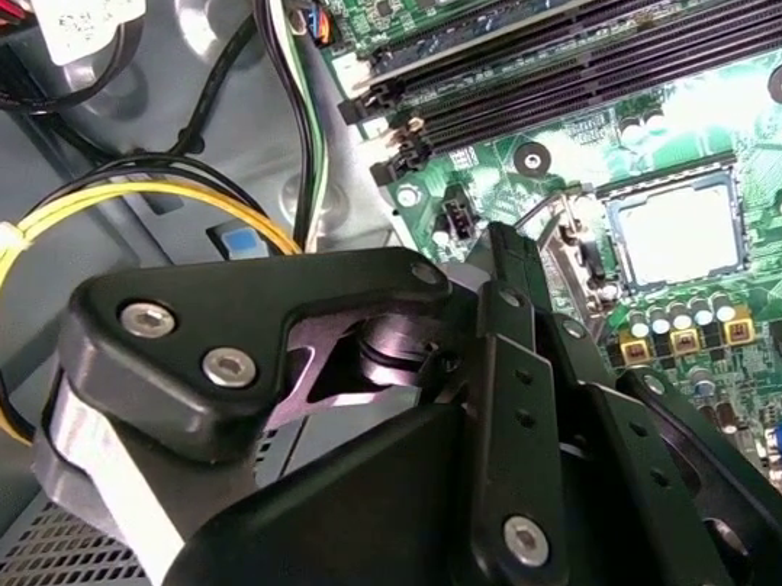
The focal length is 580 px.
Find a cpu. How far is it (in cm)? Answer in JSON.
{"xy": [678, 235], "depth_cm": 18.7}
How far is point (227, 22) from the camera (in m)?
0.180
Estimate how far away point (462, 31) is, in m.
0.143
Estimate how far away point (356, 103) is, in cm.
16.0
